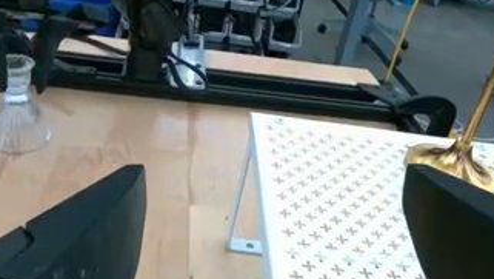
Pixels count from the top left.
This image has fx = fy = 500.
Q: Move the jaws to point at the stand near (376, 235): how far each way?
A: right 8.0 cm / down 12.4 cm
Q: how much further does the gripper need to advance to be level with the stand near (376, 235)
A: approx. 15.2 cm
